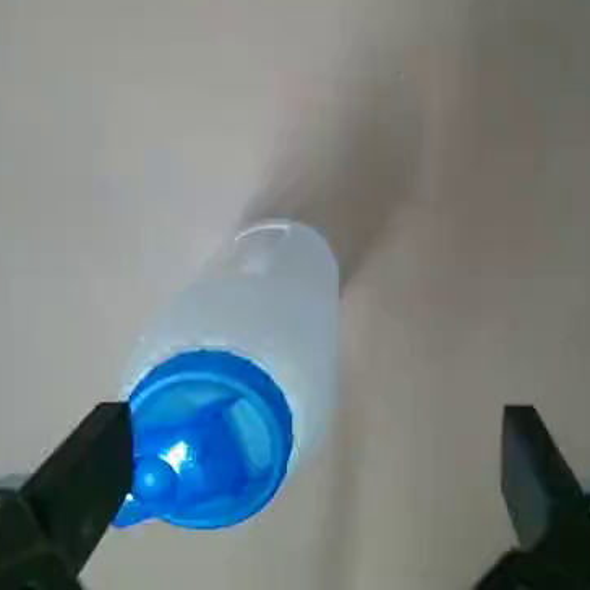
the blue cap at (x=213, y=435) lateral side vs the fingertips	Left.
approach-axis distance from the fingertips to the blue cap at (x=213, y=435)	5 centimeters.
